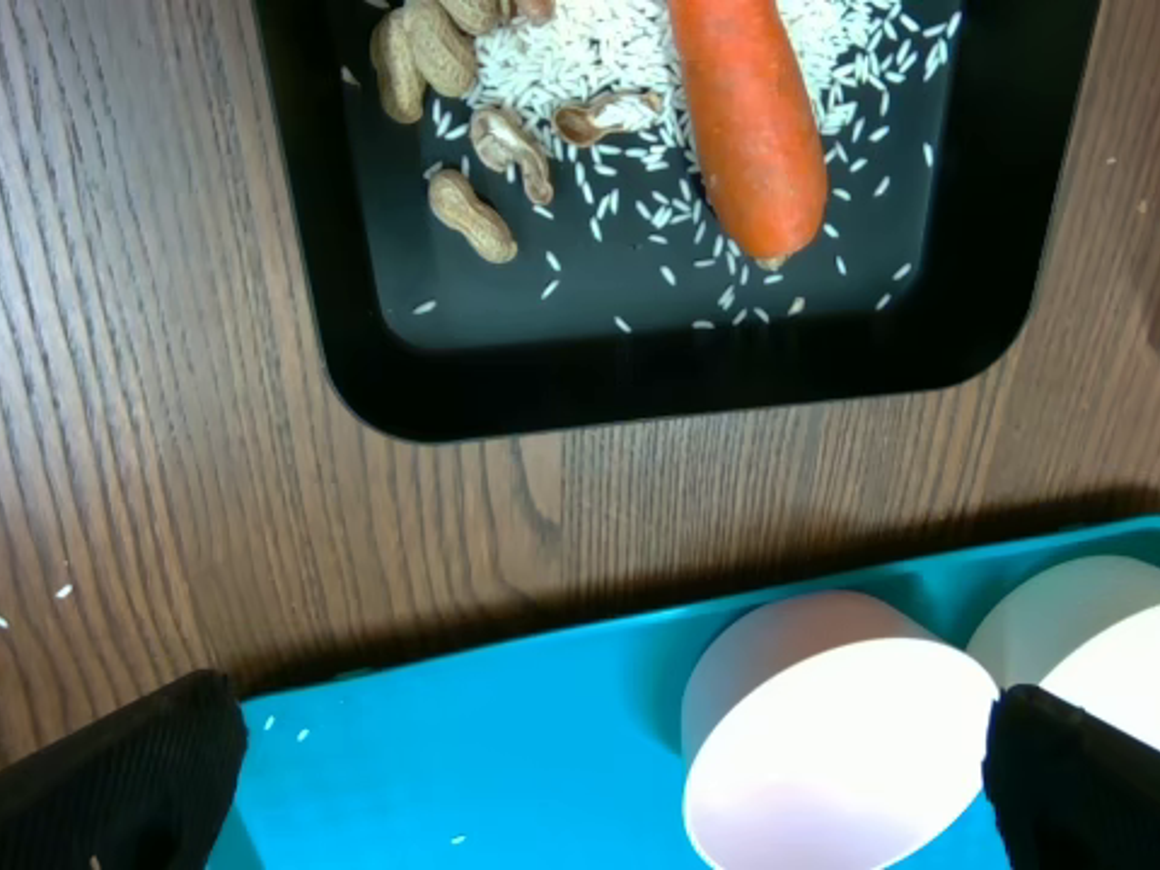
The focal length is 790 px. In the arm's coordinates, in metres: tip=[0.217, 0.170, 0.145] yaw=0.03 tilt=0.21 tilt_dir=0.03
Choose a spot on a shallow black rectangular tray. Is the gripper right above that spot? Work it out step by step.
Shallow black rectangular tray: pixel (508, 370)
Where the gripper would land: (505, 329)
Gap right in the image ~ 0.001 m
Gap up in the image ~ -0.010 m
Image right, in the arm's axes = (cos(yaw), sin(yaw)) = (cos(0.03), sin(0.03)) = (1.000, 0.030)
Image up, in the arm's axes = (-sin(yaw), cos(yaw)) = (-0.030, 1.000)
Move = gap right * image right + gap up * image up = 0.001 * (1.000, 0.030) + (-0.010) * (-0.030, 1.000) = (0.001, -0.010) m
Target = tip + move = (0.217, 0.170) + (0.001, -0.010) = (0.218, 0.160) m
Length of the move = sqrt(0.001**2 + (-0.010)**2) = 0.010 m
Lined up (within 0.02 m)? 0.010 < 0.02, so yes
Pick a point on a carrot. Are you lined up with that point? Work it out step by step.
Carrot: pixel (750, 109)
Where the gripper would land: (505, 329)
Gap right in the image ~ 0.059 m
Gap up in the image ~ 0.060 m
Image right, in the arm's axes = (cos(yaw), sin(yaw)) = (cos(0.03), sin(0.03)) = (1.000, 0.030)
Image up, in the arm's axes = (-sin(yaw), cos(yaw)) = (-0.030, 1.000)
Move = gap right * image right + gap up * image up = 0.059 * (1.000, 0.030) + 0.060 * (-0.030, 1.000) = (0.057, 0.062) m
Target = tip + move = (0.217, 0.170) + (0.057, 0.062) = (0.274, 0.232) m
Length of the move = sqrt(0.057**2 + 0.062**2) = 0.084 m
Lined up (within 0.02 m)? 0.084 >= 0.02, so no
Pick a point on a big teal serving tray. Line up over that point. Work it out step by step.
Big teal serving tray: pixel (486, 757)
Where the gripper would land: (505, 329)
Gap right in the image ~ -0.016 m
Gap up in the image ~ -0.171 m
Image right, in the arm's axes = (cos(yaw), sin(yaw)) = (cos(0.03), sin(0.03)) = (1.000, 0.030)
Image up, in the arm's axes = (-sin(yaw), cos(yaw)) = (-0.030, 1.000)
Move = gap right * image right + gap up * image up = -0.016 * (1.000, 0.030) + (-0.171) * (-0.030, 1.000) = (-0.011, -0.171) m
Target = tip + move = (0.217, 0.170) + (-0.011, -0.171) = (0.206, -0.001) m
Length of the move = sqrt((-0.011)**2 + (-0.171)**2) = 0.171 m
Already lined up (within 0.02 m)? 0.171 >= 0.02, so no
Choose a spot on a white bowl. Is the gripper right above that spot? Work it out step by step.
White bowl: pixel (1149, 648)
Where the gripper would land: (505, 329)
Gap right in the image ~ 0.221 m
Gap up in the image ~ -0.118 m
Image right, in the arm's axes = (cos(yaw), sin(yaw)) = (cos(0.03), sin(0.03)) = (1.000, 0.030)
Image up, in the arm's axes = (-sin(yaw), cos(yaw)) = (-0.030, 1.000)
Move = gap right * image right + gap up * image up = 0.221 * (1.000, 0.030) + (-0.118) * (-0.030, 1.000) = (0.225, -0.111) m
Target = tip + move = (0.217, 0.170) + (0.225, -0.111) = (0.442, 0.059) m
Length of the move = sqrt(0.225**2 + (-0.111)**2) = 0.251 m
Lined up (within 0.02 m)? 0.251 >= 0.02, so no
